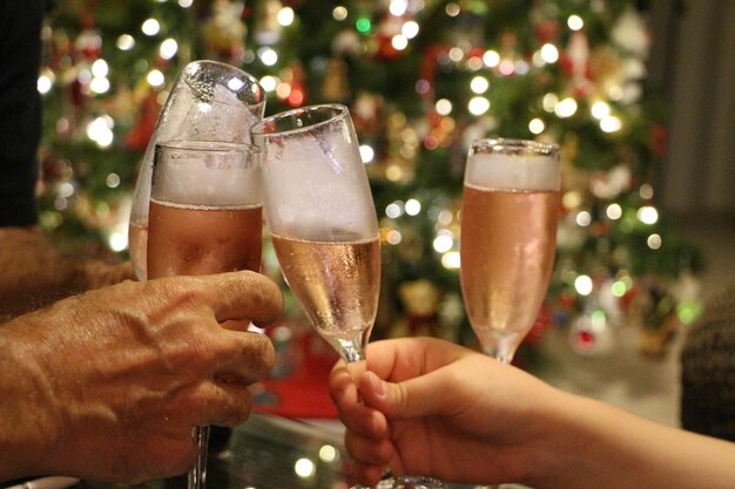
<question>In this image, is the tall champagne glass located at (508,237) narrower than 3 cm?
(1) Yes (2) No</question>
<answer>2</answer>
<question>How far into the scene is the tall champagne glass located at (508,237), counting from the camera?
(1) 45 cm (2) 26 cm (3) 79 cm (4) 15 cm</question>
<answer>3</answer>
